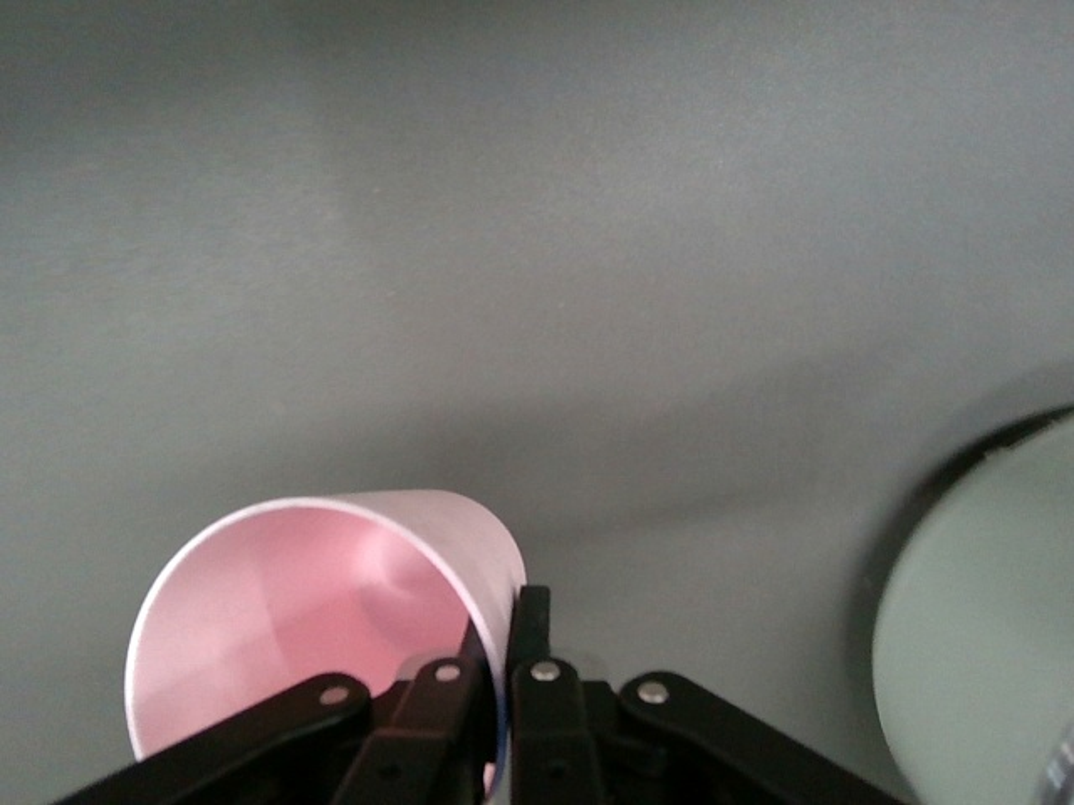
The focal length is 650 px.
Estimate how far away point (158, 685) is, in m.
0.147
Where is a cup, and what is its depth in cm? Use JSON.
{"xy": [363, 586], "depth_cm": 21.4}
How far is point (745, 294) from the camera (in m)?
0.298
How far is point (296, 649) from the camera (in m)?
0.182
